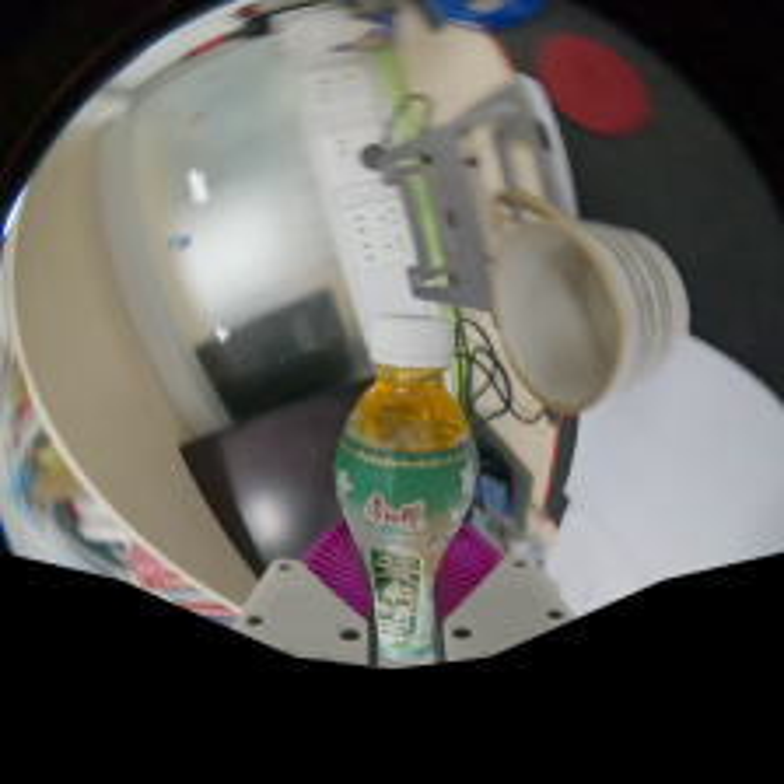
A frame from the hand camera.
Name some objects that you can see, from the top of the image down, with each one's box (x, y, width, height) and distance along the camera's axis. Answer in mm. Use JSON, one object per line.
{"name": "gray metal bracket", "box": [378, 74, 200, 238], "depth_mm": 253}
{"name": "white ceramic mug", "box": [494, 189, 196, 224], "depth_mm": 164}
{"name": "black cable", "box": [455, 308, 91, 116], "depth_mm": 385}
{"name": "black monitor", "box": [182, 378, 189, 200], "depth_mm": 399}

